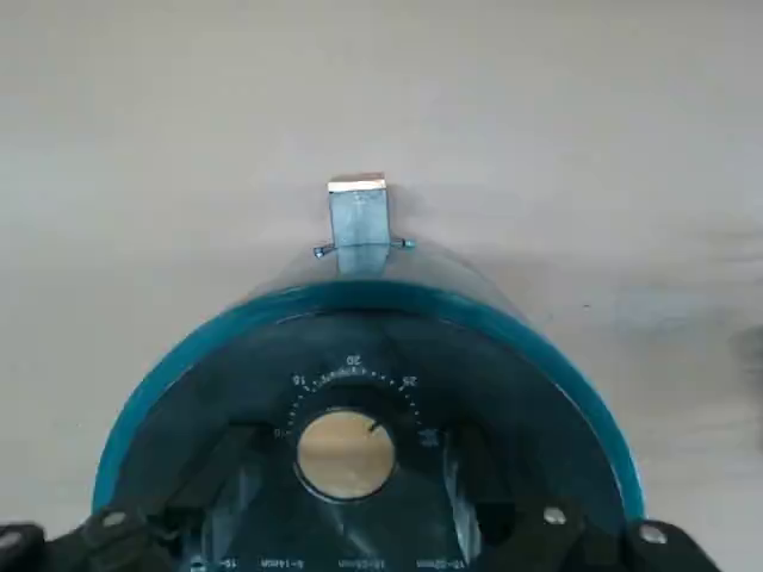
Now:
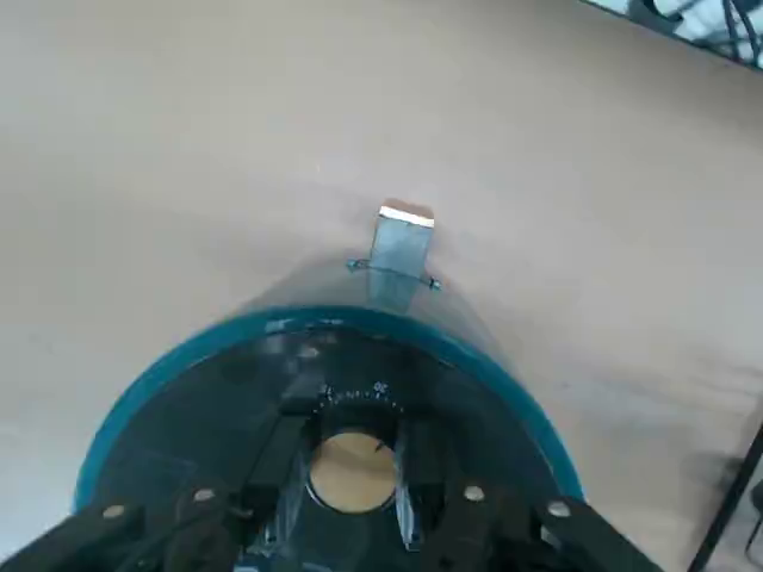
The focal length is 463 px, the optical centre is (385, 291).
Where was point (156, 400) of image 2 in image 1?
[137, 445]
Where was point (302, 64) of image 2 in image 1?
[217, 75]
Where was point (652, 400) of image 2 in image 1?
[678, 294]
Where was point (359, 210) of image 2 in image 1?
[321, 200]
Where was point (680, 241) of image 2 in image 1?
[654, 123]
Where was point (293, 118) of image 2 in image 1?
[227, 131]
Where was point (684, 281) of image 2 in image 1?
[672, 162]
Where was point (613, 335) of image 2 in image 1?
[616, 241]
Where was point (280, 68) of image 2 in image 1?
[198, 86]
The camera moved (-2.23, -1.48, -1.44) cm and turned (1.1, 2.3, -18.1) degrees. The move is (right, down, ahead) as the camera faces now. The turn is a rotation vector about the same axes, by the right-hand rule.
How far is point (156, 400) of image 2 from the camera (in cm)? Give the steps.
Same point in image 1: (137, 445)
Lens distortion: small
Without the rotation = (137, 445) rotated by (-1.1, -2.3, 18.1) degrees = (73, 368)
Shift in x = 73 − 156 = -83 px
Pixels from centre = 73 − 385 = -312 px
Depth = (focal length × move right − pixels from centre × move ahead) ÷ shift = (463 × (-2.23) − (-312) × (-1.44)) ÷ (-83) = (-1032.49 − 449.28) ÷ (-83) = -1481.77 ÷ (-83) = 17.9 cm
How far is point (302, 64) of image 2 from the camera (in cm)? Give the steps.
Same point in image 1: (217, 75)
Lens distortion: small
Without the rotation = (217, 75) rotated by (-1.1, -2.3, 18.1) degrees = (273, 39)
Shift in x = 273 − 302 = -29 px
Pixels from centre = 273 − 385 = -112 px
Depth = (focal length × move right − pixels from centre × move ahead) ÷ shift = (463 × (-2.23) − (-112) × (-1.44)) ÷ (-29) = (-1032.49 − 161.28) ÷ (-29) = -1193.77 ÷ (-29) = 41.2 cm
